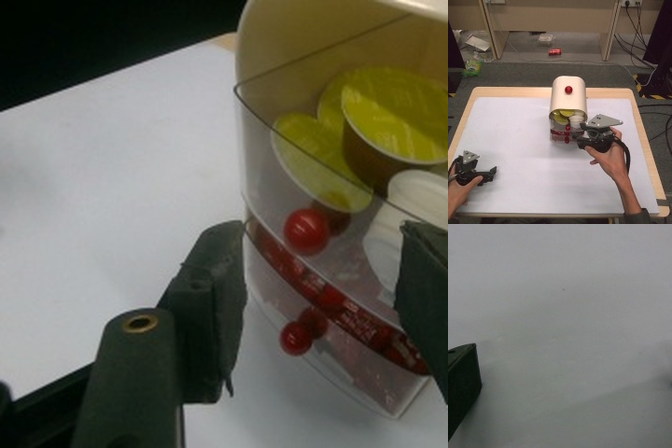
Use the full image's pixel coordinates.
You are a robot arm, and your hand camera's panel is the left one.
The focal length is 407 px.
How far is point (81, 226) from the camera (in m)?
0.326
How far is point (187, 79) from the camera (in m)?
0.494
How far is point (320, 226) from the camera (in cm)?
14.6
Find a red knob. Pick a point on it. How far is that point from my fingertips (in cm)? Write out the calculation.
Where the fingertips would meet: at (316, 247), depth ≈ 11.2 cm
Red knob: at (307, 230), depth ≈ 14.5 cm
Forward = object depth - fingertip depth = 14.5 - 11.2 = 3.3 cm
Right of the fingertips ≈ -0.1 cm
Down from the fingertips ≈ -0.4 cm
Total distance = sqrt(forward^2 + right^2 + down^2) = sqrt(3.3^2 + (-0.1)^2 + (-0.4)^2) = 3.3 cm
